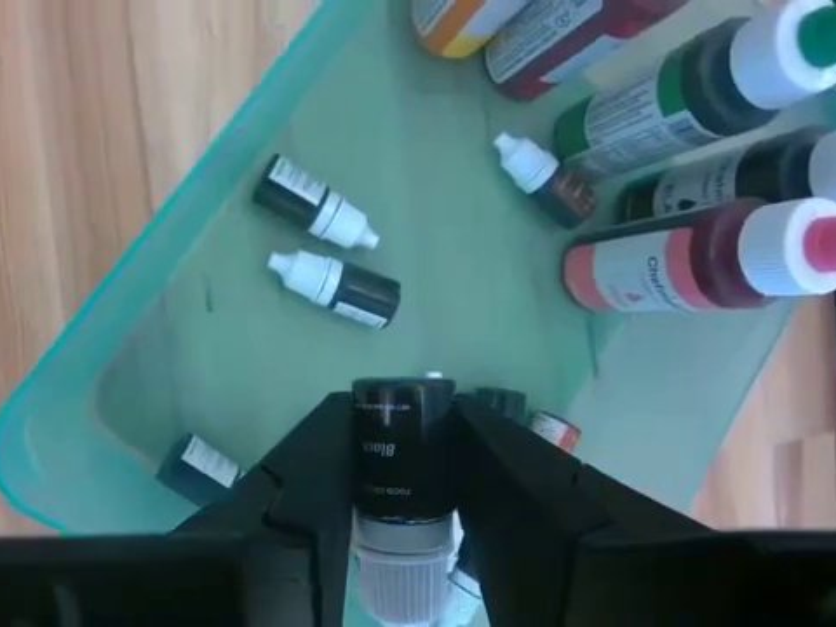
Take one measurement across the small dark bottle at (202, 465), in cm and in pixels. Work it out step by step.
Real span ~ 1.9 cm
Endpoints: (182, 495), (214, 449)
Span in the image = sqrt((214 - 182)**2 + (495 - 449)**2) = 56 px
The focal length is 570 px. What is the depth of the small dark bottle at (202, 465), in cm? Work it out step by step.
Distance = focal length * real span / span in the image = 570 * 1.9 / 56 = 19.3 cm
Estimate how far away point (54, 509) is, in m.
0.195
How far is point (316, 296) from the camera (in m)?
0.204
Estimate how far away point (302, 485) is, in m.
0.069
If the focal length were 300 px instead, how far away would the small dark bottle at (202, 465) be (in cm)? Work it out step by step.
Distance = focal length * real span / span in the image = 300 * 1.9 / 56 = 10.2 cm
